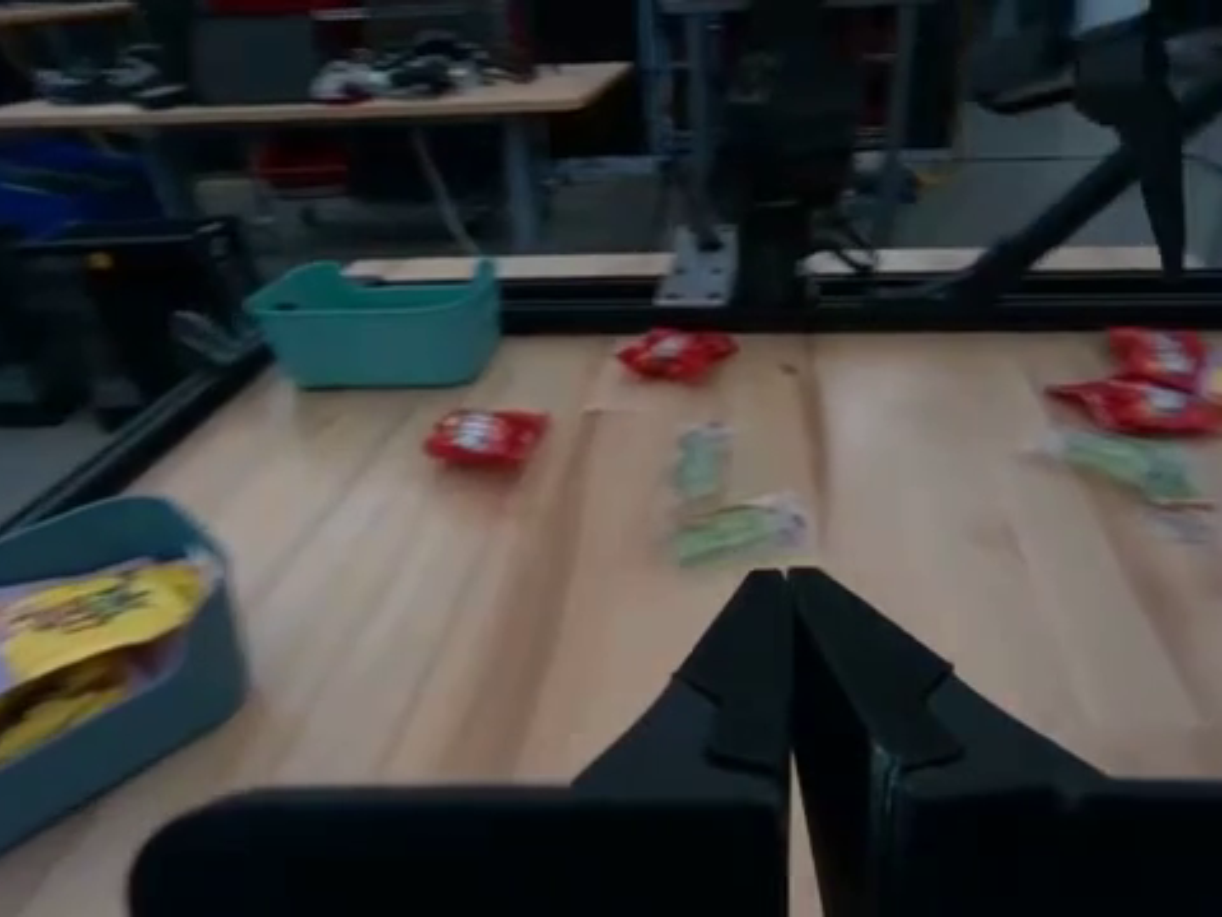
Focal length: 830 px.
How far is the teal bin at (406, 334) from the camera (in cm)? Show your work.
Actual span ≈ 15.0 cm
Edges: (261, 326), (497, 323)
Apparent span = √((497 − 261)² + (326 − 323)²) = 236 px
Depth = focal length × actual span / apparent span = 830 × 15.0 / 236 = 52.8 cm
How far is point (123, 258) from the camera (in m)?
2.066
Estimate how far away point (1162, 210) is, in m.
0.312
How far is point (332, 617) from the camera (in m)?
0.362
